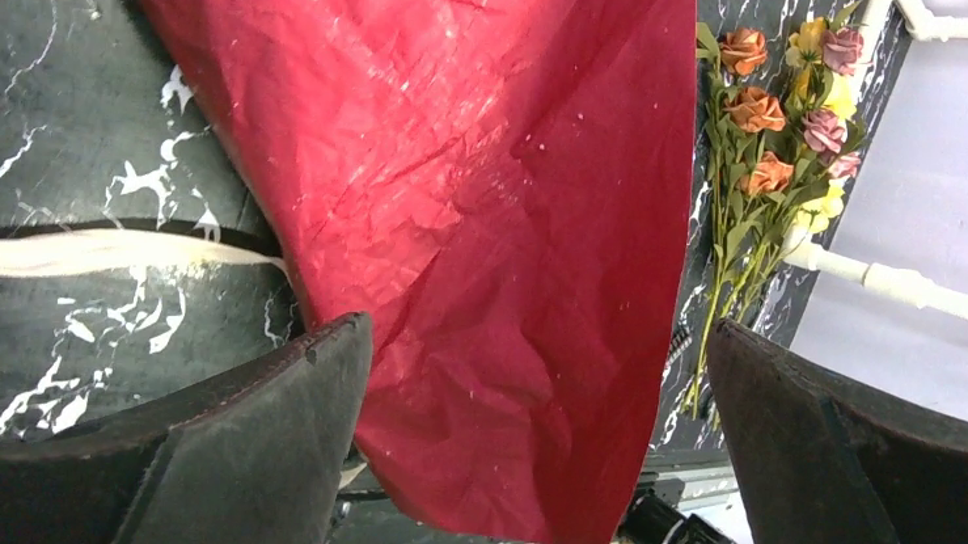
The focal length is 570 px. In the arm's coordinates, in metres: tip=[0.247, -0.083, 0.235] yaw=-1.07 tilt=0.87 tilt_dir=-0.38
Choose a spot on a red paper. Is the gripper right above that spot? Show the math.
Red paper: at (442, 81)
Spot straight below the gripper: (323, 215)
Gap right in the image ≈ 0.051 m
Gap up in the image ≈ 0.053 m
Image right, in the arm's axes = (cos(yaw), sin(yaw)) = (cos(-1.07), sin(-1.07)) = (0.480, -0.877)
Image up, in the arm's axes = (-sin(yaw), cos(yaw)) = (0.877, 0.480)
Move = gap right × image right + gap up × image up = 0.051 × (0.480, -0.877) + 0.053 × (0.877, 0.480) = (0.071, -0.019) m
New position = tip + move = (0.247, -0.083) + (0.071, -0.019) = (0.318, -0.102) m
Length of the move = √(0.071² + (-0.019)²) = 0.073 m
Lined up (within 0.02 m)? 0.073 ≥ 0.02, so no
